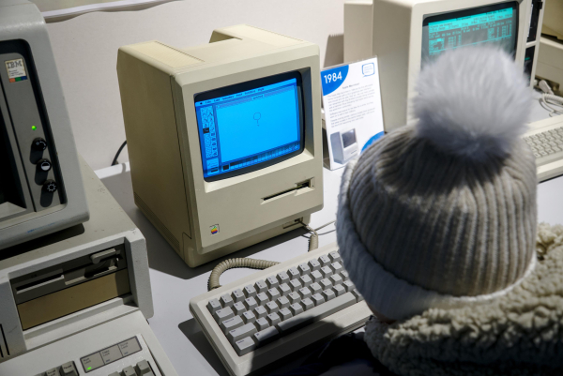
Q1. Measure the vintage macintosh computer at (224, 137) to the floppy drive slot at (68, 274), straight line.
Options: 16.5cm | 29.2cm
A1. 29.2cm

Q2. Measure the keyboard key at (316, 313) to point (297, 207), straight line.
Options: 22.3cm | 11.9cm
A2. 22.3cm

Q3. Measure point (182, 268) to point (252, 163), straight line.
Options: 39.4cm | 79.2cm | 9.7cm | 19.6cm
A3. 19.6cm

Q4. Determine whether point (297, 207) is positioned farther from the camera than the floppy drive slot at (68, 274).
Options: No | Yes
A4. Yes

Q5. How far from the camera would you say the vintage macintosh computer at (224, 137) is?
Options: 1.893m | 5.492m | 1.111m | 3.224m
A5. 1.111m

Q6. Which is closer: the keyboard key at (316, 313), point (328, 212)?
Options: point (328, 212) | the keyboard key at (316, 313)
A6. the keyboard key at (316, 313)

